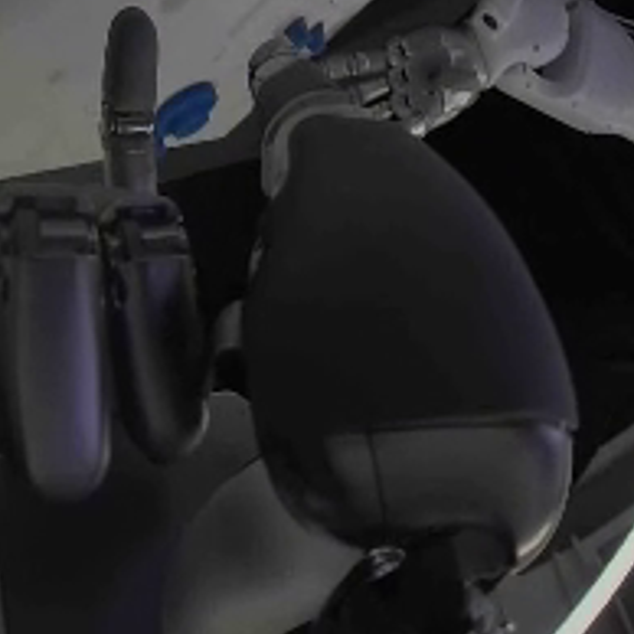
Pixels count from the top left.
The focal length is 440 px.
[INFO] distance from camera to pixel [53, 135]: 258mm
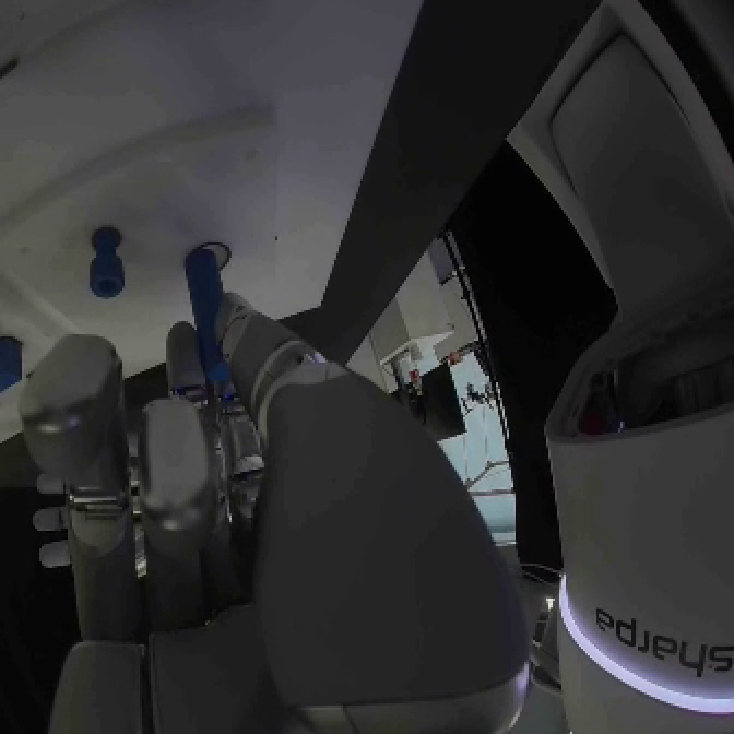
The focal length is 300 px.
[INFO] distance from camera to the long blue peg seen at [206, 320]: 118mm
